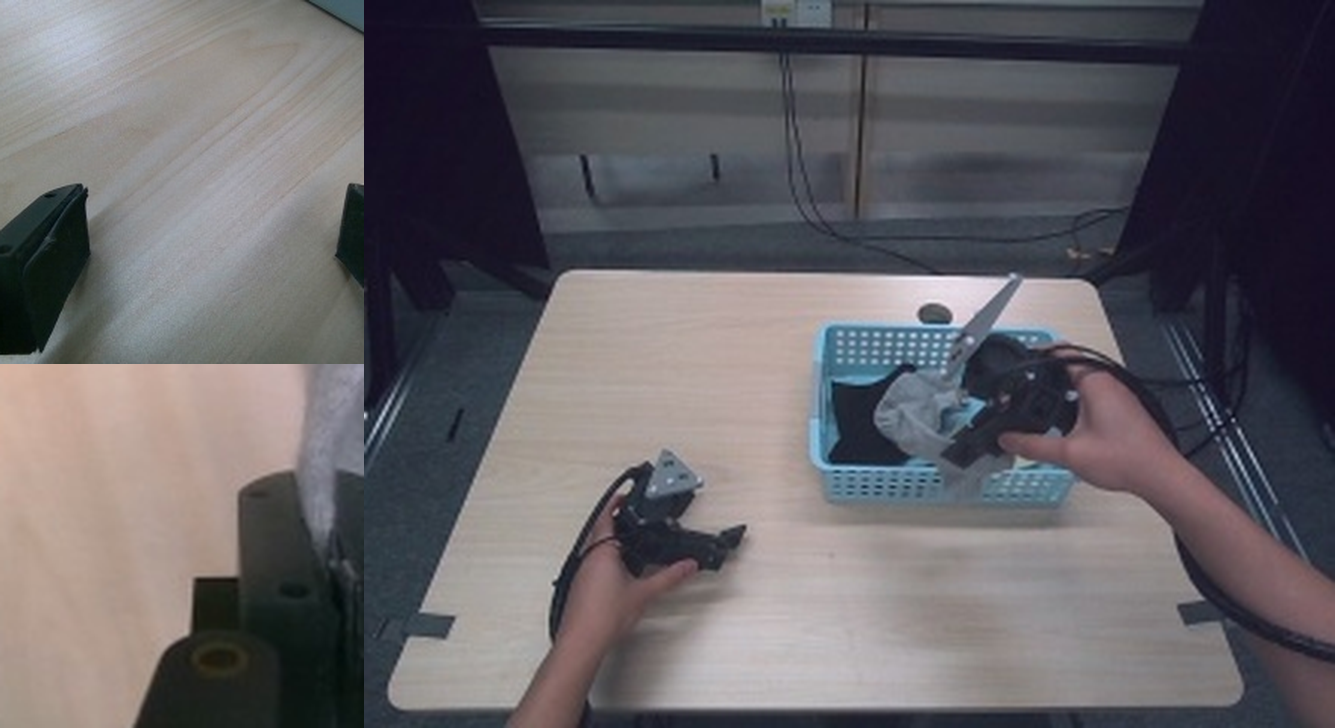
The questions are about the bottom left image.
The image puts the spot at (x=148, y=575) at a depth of 0.277 m.
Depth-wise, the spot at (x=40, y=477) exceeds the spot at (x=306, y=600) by 0.204 m.
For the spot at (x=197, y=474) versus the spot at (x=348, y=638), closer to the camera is the spot at (x=348, y=638).
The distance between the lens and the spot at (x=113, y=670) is 0.278 m.
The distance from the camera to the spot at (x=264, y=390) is 0.271 m.
